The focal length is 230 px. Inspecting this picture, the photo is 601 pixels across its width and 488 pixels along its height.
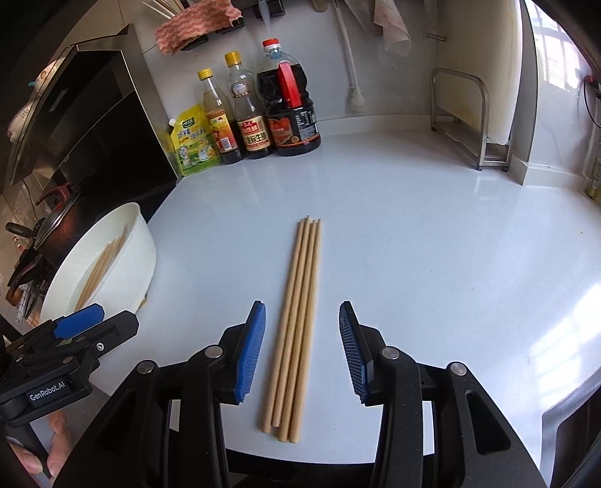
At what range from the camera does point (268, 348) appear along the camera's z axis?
0.627 ft

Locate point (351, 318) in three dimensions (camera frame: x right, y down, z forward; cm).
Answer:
(2.2, 2.8, 9.9)

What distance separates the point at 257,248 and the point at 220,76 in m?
0.44

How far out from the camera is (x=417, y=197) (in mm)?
283

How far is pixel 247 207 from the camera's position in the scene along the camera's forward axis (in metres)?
0.35

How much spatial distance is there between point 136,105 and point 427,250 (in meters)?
0.66

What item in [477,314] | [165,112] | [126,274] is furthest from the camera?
[165,112]

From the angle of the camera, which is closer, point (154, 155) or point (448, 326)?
point (448, 326)

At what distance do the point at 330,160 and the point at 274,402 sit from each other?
39.0 cm

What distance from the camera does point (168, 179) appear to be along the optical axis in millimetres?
532

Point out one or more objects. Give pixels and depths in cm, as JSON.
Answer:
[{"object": "metal rack", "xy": [470, 120], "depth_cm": 28.0}]

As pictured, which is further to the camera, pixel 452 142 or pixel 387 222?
pixel 452 142

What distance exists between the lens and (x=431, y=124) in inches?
17.07

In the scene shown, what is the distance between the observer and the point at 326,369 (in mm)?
169

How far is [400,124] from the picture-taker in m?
0.45

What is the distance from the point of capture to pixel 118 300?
8.18 inches

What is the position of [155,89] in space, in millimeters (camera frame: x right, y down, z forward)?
(-388, -441, 396)

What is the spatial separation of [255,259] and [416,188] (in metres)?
0.24
